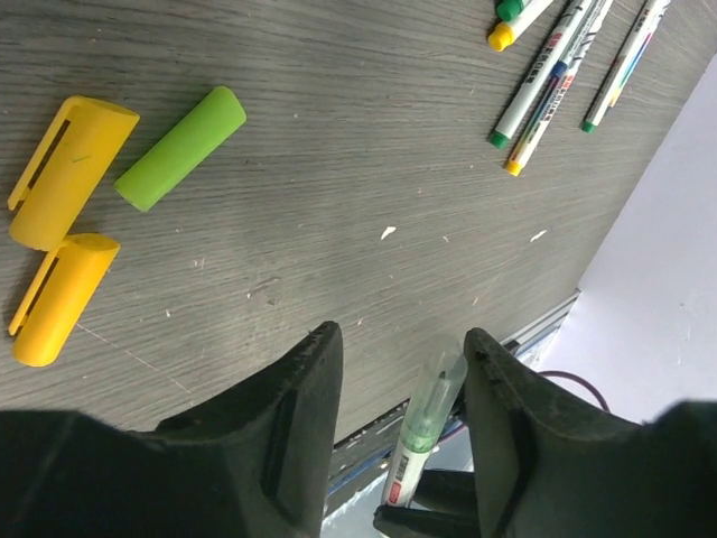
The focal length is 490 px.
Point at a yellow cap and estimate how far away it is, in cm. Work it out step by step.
Pixel: (64, 285)
Endpoints: (19, 361), (93, 234)
Size in the image = √((93 - 19)² + (361 - 234)²) = 147 px
Real size ≈ 4.2 cm
Distance from the camera = focal length × real size / size in the image = 490 × 4.2 / 147 = 14.0 cm
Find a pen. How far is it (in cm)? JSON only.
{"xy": [565, 33], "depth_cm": 25.9}
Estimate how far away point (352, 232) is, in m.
0.23
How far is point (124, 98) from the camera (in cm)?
12.6
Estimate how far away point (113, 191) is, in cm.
13.7
